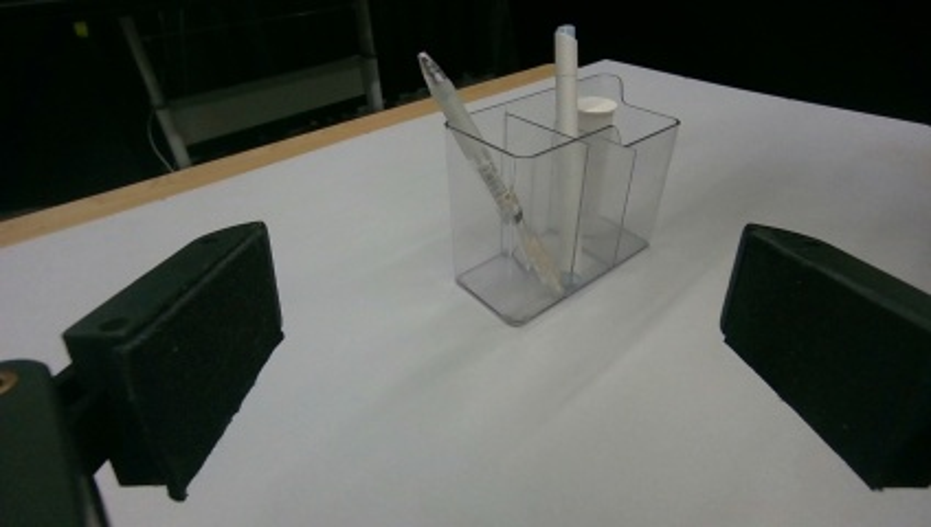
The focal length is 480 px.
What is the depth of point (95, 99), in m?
1.423
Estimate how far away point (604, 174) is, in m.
0.243
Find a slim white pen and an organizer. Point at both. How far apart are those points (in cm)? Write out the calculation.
Slim white pen: pixel (440, 86), depth ≈ 22.8 cm
Organizer: pixel (593, 222), depth ≈ 25.8 cm
Difference across the image ≈ 10.3 cm
Depth difference = 25.8 − 22.8 = 3.0 cm
Distance = √(difference across the image² + depth difference²) = √(10.3² + 3.0²) = 10.7 cm
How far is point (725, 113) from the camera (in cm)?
51.1
